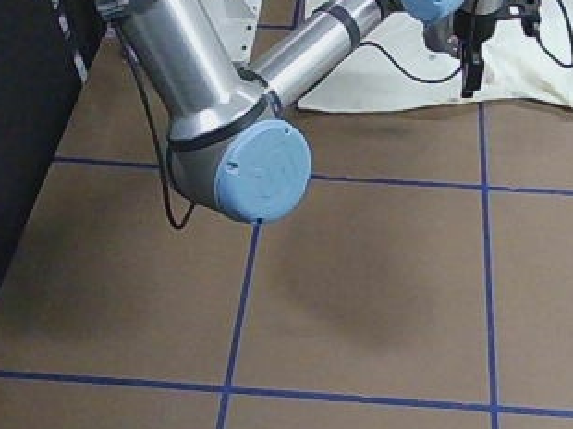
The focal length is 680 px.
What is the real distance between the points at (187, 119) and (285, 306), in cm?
47.5
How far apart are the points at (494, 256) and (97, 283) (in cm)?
66.3
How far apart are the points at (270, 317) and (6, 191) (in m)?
0.544
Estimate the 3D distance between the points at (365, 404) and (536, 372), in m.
0.267
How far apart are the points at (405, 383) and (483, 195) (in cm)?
38.2
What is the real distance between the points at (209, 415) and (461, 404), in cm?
37.0
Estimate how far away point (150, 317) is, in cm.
108.8
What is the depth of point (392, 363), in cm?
104.8
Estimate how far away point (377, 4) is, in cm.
98.5
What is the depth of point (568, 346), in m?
1.062
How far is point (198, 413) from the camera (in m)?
1.004
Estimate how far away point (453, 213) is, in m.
1.207
